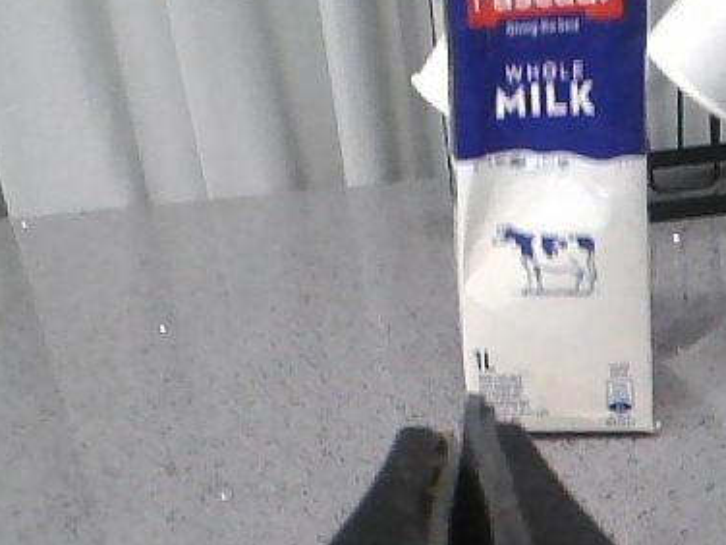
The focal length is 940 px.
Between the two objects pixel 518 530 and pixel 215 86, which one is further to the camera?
pixel 215 86

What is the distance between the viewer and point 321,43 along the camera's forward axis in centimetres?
78.3

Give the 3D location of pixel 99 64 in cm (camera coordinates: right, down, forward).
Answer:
(-21.2, -16.9, 79.9)

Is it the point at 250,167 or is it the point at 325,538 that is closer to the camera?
the point at 325,538

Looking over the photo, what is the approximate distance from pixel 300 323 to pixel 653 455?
233 mm

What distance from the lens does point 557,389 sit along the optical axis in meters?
0.365

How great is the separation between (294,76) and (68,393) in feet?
1.276

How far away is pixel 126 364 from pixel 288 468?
161mm

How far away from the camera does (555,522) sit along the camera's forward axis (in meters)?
0.090

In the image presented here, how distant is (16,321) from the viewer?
601 millimetres

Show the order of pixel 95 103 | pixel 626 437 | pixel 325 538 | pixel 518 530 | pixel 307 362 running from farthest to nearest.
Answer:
pixel 95 103 → pixel 307 362 → pixel 626 437 → pixel 325 538 → pixel 518 530

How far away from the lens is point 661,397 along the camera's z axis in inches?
15.52

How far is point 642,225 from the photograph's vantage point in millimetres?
336

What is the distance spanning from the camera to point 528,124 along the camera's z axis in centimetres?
33.7

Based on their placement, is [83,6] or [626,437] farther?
[83,6]

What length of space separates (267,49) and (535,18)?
19.33 inches

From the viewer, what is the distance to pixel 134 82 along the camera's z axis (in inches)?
31.81

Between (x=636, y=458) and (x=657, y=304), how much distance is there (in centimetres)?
15.1

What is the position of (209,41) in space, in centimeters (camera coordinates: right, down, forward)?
(-12.1, -18.4, 77.4)

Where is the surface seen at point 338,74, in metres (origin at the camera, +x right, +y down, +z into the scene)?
(-0.019, -0.160, 0.771)

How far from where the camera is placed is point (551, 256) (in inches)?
13.68

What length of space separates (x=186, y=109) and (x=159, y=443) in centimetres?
43.5

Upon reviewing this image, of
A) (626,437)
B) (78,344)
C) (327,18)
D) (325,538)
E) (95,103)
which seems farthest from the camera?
(95,103)
